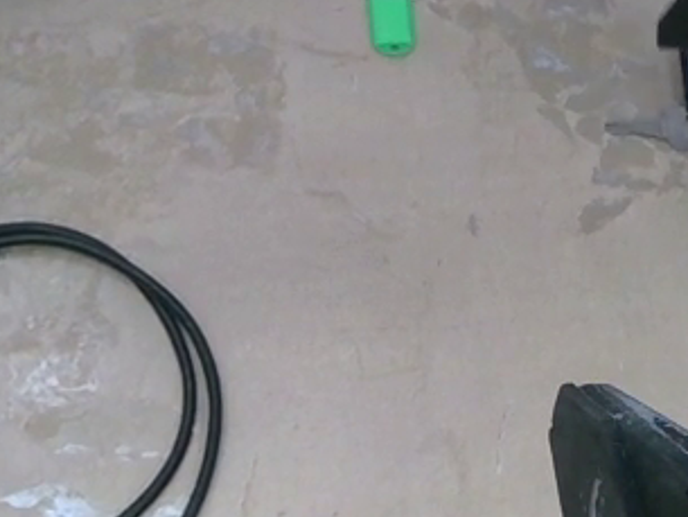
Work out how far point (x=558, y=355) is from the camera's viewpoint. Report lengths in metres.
Point (x=558, y=355) sits about 0.434 metres away.

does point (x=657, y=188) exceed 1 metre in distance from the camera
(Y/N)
N

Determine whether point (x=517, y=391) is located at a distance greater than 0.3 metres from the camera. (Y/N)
Y

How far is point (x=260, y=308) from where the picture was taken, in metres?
Roughly 0.421 metres.

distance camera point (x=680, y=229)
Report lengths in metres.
The camera is 0.472 metres from point (x=680, y=229).

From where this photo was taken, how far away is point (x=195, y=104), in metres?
Depth: 0.458 metres.

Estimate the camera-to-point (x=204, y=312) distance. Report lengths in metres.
About 0.416 metres from the camera.

